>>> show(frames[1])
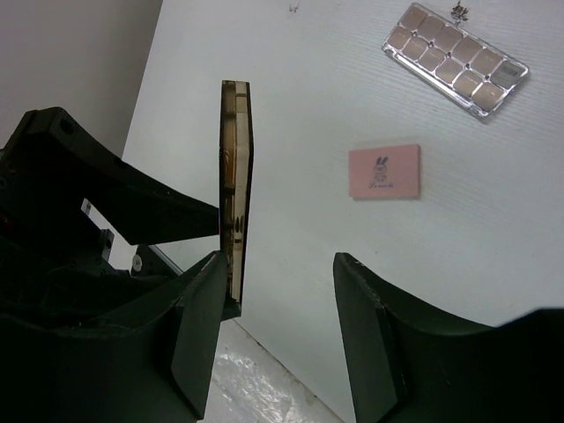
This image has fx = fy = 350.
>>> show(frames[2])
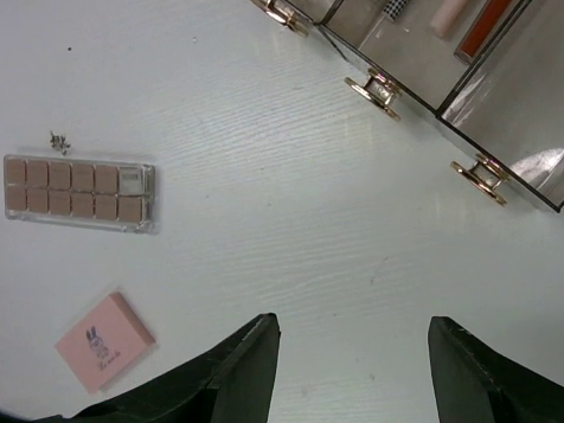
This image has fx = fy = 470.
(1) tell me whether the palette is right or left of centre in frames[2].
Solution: Left.
